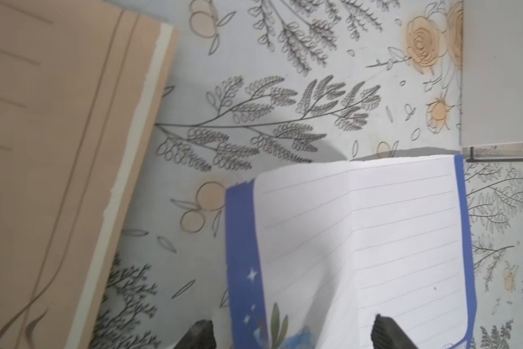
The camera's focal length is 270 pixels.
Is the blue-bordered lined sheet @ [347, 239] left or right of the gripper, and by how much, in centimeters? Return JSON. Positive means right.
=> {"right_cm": 2.9}
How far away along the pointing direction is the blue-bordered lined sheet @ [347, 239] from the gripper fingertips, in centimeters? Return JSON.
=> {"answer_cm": 4.4}
